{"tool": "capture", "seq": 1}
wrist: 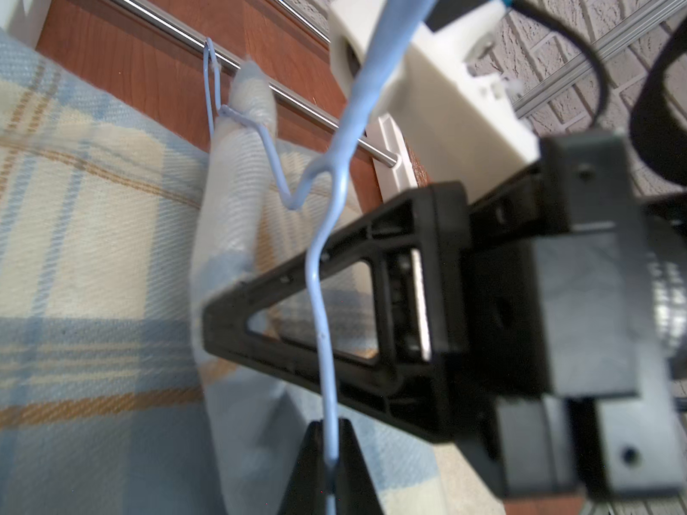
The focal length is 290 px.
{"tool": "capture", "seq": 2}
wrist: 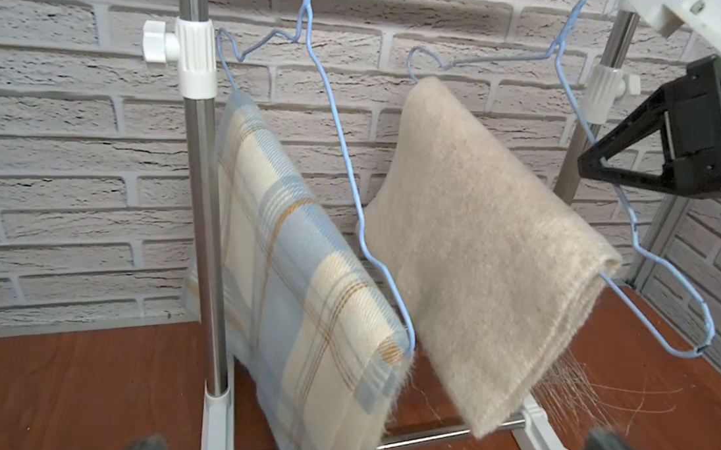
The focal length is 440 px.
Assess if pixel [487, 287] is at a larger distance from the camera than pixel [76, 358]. no
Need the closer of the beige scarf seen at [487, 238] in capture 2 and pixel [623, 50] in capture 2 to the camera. beige scarf seen at [487, 238] in capture 2
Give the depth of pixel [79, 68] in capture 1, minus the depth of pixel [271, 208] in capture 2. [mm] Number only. -197
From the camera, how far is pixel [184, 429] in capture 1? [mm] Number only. 126
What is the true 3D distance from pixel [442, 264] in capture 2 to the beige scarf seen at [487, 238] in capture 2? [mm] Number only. 61
